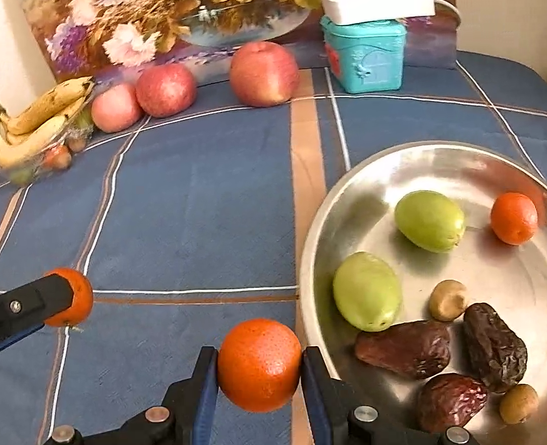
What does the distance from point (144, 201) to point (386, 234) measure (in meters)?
0.217

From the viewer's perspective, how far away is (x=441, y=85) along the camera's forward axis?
0.326 metres

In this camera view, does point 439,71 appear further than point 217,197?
Yes

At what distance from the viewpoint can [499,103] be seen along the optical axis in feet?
0.971

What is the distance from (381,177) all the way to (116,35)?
1.306ft

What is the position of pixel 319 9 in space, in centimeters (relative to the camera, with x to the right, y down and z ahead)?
(6.0, -27.2, 32.6)

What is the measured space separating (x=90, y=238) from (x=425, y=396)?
0.307 metres

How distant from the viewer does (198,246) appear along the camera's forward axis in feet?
0.782

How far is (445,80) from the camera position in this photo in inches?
13.09

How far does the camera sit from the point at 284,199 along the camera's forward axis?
24.7 centimetres

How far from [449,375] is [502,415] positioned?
0.163 feet

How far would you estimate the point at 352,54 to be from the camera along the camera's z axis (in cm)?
29.1

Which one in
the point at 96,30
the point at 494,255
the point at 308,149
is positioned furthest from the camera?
the point at 96,30

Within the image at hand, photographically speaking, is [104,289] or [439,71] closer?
[104,289]

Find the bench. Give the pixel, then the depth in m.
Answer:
[197, 211], 0.260 m

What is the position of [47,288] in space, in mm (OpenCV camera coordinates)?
(-107, 27, 117)

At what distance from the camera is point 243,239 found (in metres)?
0.234

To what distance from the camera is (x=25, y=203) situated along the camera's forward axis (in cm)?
35.2
